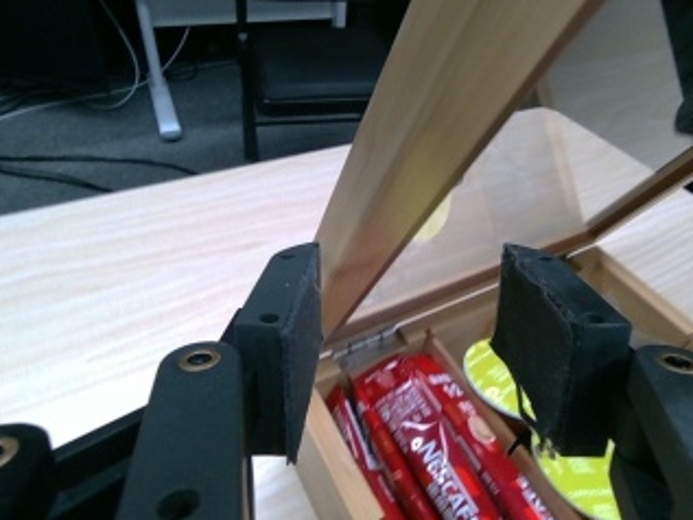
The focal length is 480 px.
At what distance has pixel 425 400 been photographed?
0.218 metres

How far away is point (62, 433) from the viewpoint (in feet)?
0.911

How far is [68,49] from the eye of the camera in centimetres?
157.0

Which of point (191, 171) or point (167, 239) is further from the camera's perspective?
point (191, 171)

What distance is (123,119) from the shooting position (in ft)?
5.835

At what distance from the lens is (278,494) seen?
10.21 inches

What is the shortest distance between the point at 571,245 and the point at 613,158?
0.291ft

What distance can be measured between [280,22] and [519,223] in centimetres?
192.4

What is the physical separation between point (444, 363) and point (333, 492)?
82mm

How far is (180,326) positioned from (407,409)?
7.41 inches

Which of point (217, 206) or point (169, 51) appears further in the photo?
point (169, 51)

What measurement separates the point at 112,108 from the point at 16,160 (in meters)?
0.421

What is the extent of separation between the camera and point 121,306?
0.346m

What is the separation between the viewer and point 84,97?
1.869m

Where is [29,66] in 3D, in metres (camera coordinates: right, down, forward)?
(-1.069, -0.655, 1.652)

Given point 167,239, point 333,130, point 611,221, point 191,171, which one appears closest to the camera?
point 611,221

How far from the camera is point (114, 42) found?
1.854m

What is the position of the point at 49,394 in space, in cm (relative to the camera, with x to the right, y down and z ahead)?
(-17.9, 8.1, 29.5)

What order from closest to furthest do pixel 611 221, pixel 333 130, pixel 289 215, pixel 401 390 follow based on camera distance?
1. pixel 401 390
2. pixel 611 221
3. pixel 289 215
4. pixel 333 130

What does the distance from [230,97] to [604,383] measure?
6.808 feet

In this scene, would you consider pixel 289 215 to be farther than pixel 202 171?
No

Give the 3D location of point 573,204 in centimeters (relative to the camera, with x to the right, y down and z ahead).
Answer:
(12.0, -2.9, 24.4)

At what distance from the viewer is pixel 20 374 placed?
0.997ft
